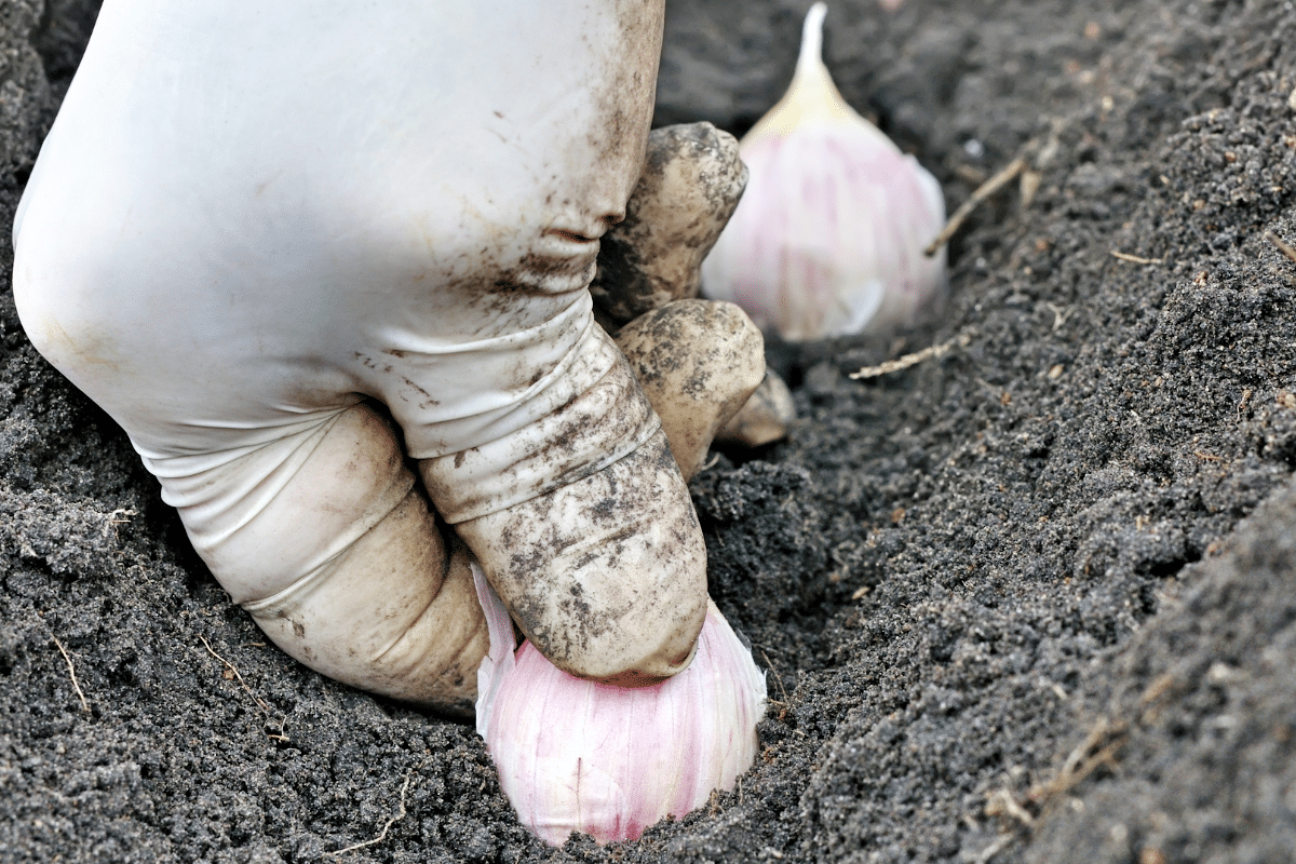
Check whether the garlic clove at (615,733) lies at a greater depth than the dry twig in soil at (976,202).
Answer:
No.
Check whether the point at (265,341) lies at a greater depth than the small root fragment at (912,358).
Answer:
No.
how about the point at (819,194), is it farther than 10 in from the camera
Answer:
No.
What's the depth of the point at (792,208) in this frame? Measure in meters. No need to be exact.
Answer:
0.20 m.
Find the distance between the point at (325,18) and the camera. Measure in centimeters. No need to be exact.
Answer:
13 cm.
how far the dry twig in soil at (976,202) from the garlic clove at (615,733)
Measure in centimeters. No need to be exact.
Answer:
9 cm.
